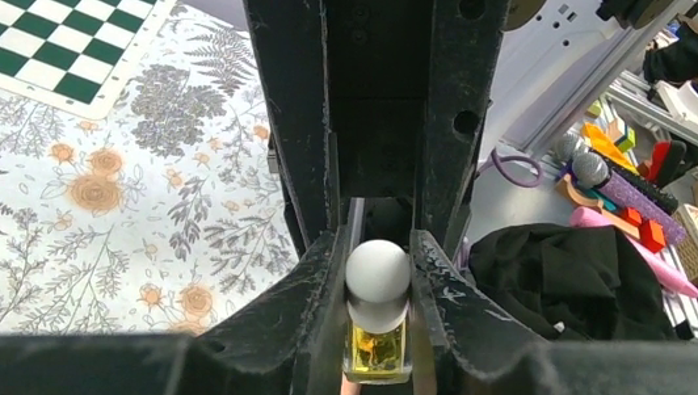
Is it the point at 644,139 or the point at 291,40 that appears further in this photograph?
the point at 644,139

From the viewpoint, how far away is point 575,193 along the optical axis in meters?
0.89

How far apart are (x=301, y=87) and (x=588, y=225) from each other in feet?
2.42

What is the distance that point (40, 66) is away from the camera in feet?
2.00

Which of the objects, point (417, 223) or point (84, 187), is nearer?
point (417, 223)

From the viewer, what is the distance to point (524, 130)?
0.91 m

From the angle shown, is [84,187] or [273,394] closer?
[273,394]

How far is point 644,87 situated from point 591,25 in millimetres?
1086

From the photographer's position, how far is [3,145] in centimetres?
53.3

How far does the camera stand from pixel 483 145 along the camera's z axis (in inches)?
21.09

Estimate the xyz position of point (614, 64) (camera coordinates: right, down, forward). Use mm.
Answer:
(395, -197, 804)

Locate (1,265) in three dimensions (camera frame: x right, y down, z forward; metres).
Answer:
(-0.272, 0.053, 0.462)

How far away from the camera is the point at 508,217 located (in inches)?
31.28

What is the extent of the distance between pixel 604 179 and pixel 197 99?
25.07 inches

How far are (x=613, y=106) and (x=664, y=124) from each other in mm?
135

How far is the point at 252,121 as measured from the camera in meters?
0.70

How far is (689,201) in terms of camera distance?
10.112 ft

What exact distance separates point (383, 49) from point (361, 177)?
0.05 m

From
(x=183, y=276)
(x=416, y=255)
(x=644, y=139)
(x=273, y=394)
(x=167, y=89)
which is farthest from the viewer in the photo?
(x=644, y=139)

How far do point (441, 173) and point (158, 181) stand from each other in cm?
47.0

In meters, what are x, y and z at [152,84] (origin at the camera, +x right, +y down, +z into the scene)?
(-0.227, -0.132, 0.667)

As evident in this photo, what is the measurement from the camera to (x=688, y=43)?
1456 millimetres

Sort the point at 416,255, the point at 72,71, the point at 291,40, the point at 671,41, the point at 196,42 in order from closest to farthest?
the point at 416,255, the point at 291,40, the point at 72,71, the point at 196,42, the point at 671,41
